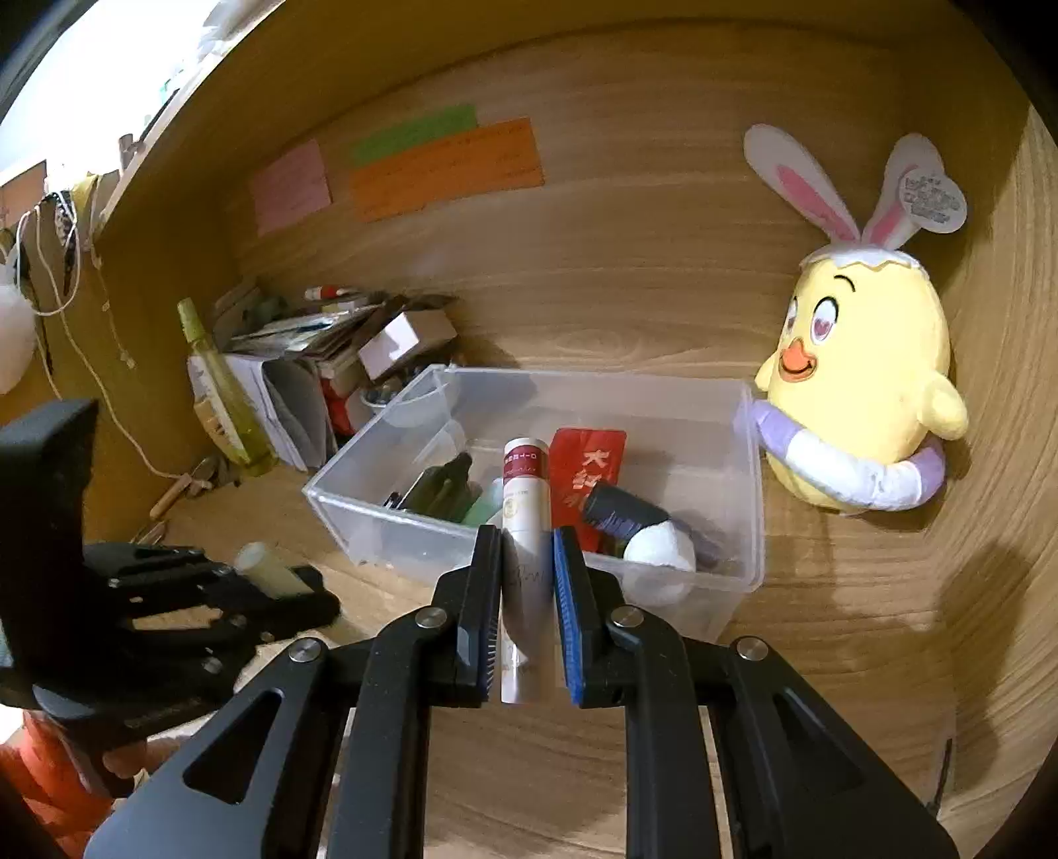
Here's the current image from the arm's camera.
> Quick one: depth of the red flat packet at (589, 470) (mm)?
about 269 millimetres
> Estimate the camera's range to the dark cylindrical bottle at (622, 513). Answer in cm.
about 21 centimetres
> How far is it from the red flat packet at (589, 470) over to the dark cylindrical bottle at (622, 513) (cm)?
about 6 centimetres
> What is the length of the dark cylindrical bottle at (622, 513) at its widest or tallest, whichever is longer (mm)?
about 36 millimetres
